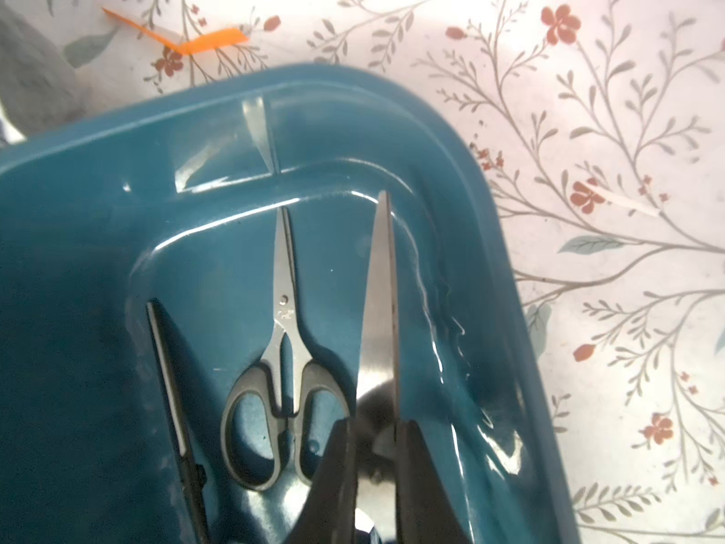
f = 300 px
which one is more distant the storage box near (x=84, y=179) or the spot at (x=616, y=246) The spot at (x=616, y=246) is the more distant one.
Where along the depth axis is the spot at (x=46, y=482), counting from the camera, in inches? It's roughly 4.4 inches from the lens.
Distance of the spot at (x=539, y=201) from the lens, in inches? About 5.6 inches from the camera.
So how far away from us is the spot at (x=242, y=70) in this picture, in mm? It's 155 millimeters away.
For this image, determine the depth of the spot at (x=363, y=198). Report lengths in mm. I'd estimate 139 millimeters.
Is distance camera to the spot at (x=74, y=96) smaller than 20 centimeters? Yes
